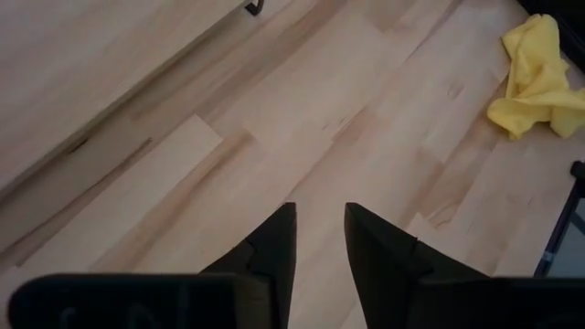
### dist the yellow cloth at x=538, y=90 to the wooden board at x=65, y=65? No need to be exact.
58 cm

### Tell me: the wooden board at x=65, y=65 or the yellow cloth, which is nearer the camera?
the wooden board

